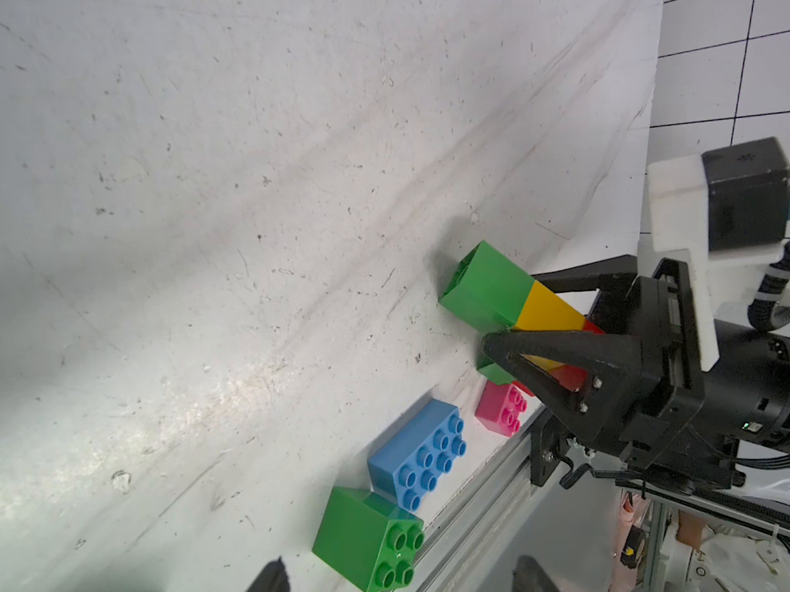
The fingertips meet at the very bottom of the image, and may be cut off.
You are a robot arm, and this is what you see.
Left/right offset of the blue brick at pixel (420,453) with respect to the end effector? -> It's 2.1 centimeters to the right.
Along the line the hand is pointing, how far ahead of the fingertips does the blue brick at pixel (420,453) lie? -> Around 12.8 centimeters forward.
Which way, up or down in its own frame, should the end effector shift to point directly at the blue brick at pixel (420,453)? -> It's down in the gripper's frame.
